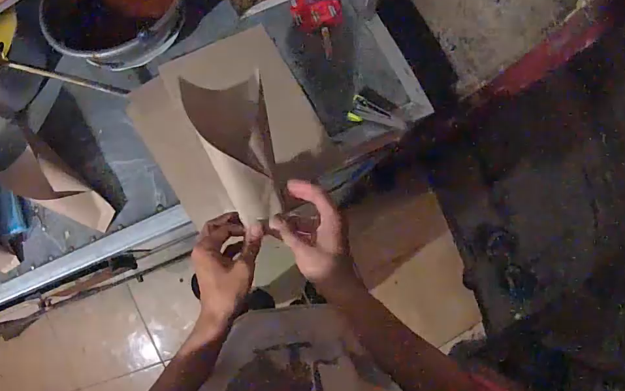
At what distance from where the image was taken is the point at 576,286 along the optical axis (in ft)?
4.570

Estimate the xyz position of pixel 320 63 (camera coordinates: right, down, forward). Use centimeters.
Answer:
(1.8, -21.1, 62.3)

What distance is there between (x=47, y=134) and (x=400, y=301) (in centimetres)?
136.1

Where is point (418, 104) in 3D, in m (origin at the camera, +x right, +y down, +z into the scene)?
(0.176, -0.147, 0.636)

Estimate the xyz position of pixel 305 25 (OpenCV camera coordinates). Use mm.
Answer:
(-4, -283, 633)

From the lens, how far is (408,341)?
0.446 meters

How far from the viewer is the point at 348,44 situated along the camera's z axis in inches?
24.86

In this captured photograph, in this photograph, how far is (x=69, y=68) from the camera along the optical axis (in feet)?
1.919

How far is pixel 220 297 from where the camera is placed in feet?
1.357

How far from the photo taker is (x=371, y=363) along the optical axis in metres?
0.428

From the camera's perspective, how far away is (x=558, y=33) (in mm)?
459

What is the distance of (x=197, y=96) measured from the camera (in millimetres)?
424

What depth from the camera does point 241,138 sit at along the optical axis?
43.7 centimetres

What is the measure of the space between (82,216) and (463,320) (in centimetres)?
155.8

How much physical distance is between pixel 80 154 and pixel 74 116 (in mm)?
71
